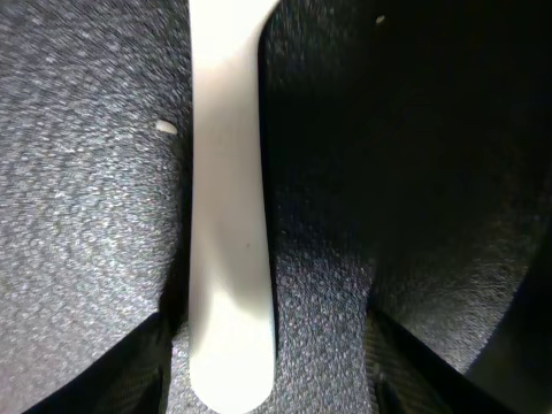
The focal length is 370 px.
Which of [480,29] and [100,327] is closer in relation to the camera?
[480,29]

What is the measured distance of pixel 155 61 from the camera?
71 mm

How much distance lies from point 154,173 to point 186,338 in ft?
0.147

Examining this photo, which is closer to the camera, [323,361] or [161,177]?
[161,177]

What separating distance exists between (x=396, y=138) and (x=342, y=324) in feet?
0.162

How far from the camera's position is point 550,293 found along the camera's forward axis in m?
0.089

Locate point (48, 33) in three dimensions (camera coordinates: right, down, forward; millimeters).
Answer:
(-43, -33, 69)

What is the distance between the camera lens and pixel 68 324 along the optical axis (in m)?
0.096

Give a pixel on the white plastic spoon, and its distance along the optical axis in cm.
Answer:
(229, 207), 8.3 cm

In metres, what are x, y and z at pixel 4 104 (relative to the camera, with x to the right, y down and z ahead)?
(-0.055, -0.021, 0.073)

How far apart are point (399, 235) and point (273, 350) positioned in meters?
0.044

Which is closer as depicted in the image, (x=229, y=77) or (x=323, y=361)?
(x=229, y=77)

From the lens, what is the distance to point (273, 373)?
100mm

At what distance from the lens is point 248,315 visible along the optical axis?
3.59 inches

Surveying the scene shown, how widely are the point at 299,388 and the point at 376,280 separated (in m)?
0.040

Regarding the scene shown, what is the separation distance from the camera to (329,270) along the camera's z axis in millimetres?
91

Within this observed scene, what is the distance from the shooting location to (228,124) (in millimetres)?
77

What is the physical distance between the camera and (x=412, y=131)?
7.9 centimetres
